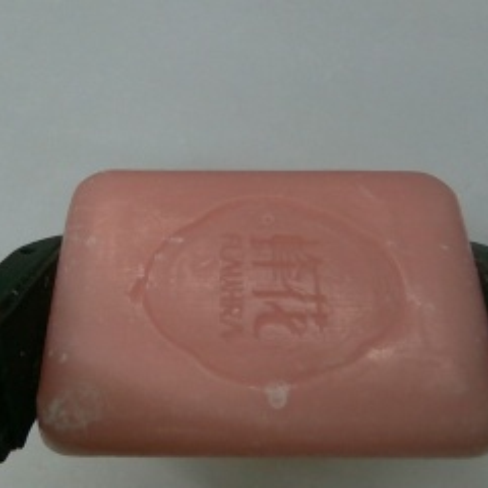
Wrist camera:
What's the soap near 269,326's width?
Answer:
5.0cm
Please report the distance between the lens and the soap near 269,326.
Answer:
7.2cm
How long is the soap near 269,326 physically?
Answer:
7.5cm
